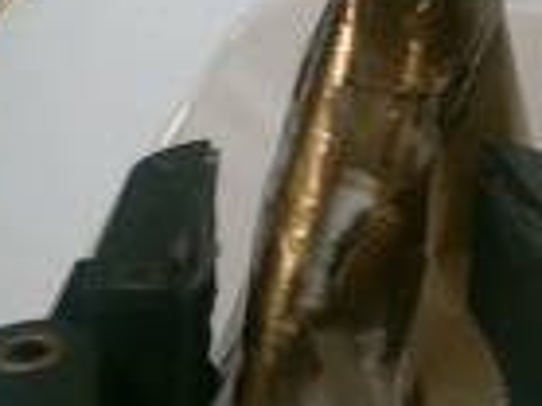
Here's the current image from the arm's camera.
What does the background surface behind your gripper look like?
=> It is a plain, pale whitish surface with a curved edge visible on it.
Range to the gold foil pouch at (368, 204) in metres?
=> Depth: 0.09 m.
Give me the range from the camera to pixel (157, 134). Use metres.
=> I'd estimate 0.33 m.
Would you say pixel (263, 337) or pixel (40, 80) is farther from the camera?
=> Probably pixel (40, 80).
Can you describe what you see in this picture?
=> A shiny, crinkled gold-brown item that looks like a foil packet sits between two dark gripper fingers, against a pale background.
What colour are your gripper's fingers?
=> My gripper's fingers are a very dark, nearly black colour.
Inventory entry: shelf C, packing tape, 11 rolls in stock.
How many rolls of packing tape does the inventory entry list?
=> The entry lists 11 rolls of packing tape.
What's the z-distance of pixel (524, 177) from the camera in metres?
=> The depth is 0.09 m.
